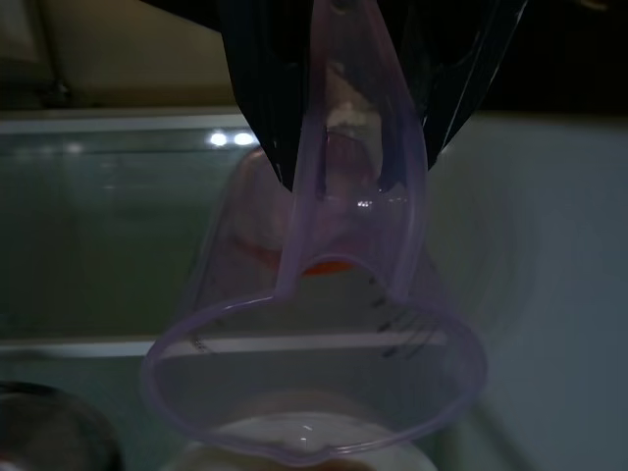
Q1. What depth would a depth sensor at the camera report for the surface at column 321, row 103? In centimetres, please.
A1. That's 7.6 centimeters.

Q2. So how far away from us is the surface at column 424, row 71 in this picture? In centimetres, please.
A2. Estimated at 6.7 centimeters.

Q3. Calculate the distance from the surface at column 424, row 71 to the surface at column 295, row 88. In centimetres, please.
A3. It comes to 2.3 centimeters.

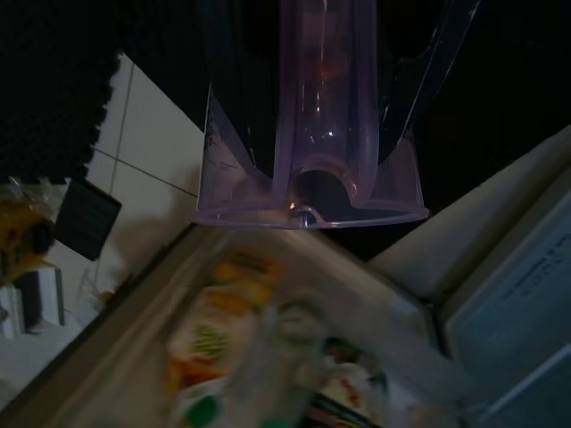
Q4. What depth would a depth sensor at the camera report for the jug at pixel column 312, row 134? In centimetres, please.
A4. That's 8.6 centimeters.

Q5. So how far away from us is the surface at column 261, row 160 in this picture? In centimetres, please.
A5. Estimated at 8.7 centimeters.

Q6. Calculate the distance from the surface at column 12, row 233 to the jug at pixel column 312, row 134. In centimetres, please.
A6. It comes to 98.8 centimeters.

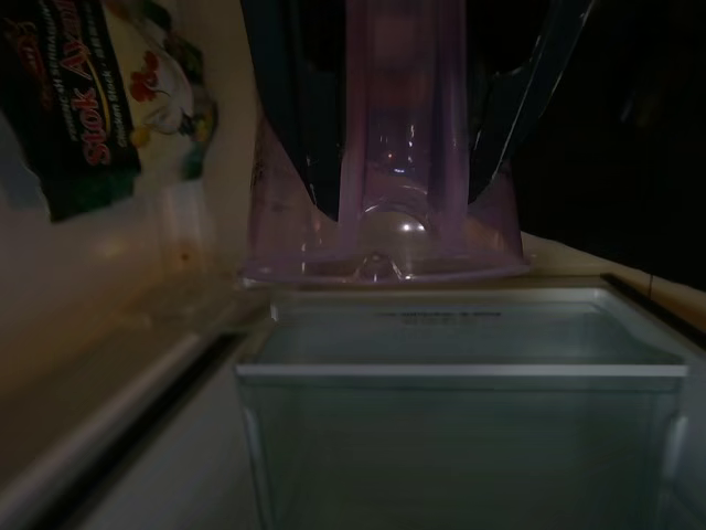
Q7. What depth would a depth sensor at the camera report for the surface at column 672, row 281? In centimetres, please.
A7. That's 65.7 centimeters.

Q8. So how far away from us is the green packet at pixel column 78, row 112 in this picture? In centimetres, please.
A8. Estimated at 24.9 centimeters.

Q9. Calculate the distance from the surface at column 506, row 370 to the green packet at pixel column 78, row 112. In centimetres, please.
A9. It comes to 40.0 centimeters.

